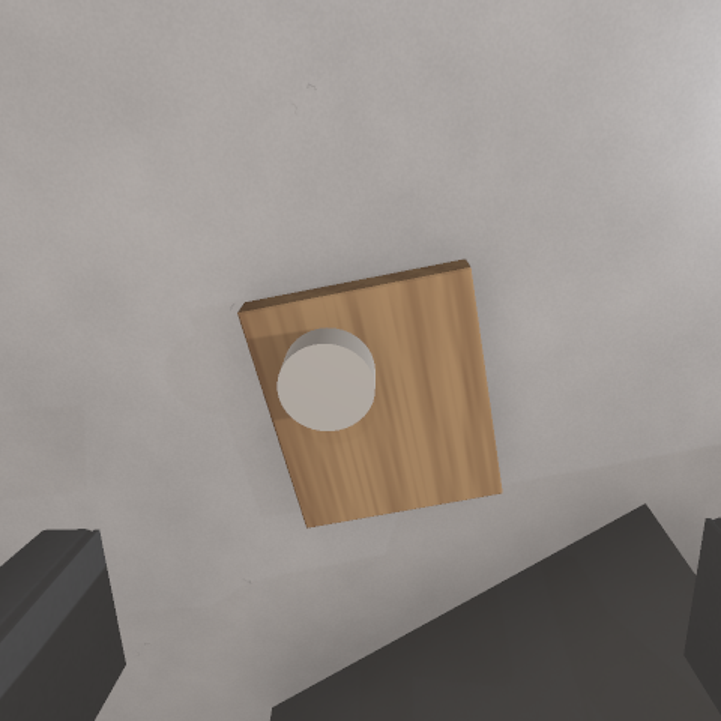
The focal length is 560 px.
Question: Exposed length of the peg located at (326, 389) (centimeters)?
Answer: Approximately 1.0 cm

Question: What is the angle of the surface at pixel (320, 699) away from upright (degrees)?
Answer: Approximately 0 degrees

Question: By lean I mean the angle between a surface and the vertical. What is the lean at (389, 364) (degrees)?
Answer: Approximately 90 degrees

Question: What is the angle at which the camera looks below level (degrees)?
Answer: Approximately 66 degrees

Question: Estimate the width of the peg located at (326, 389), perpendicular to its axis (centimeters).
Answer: Approximately 2.3 cm

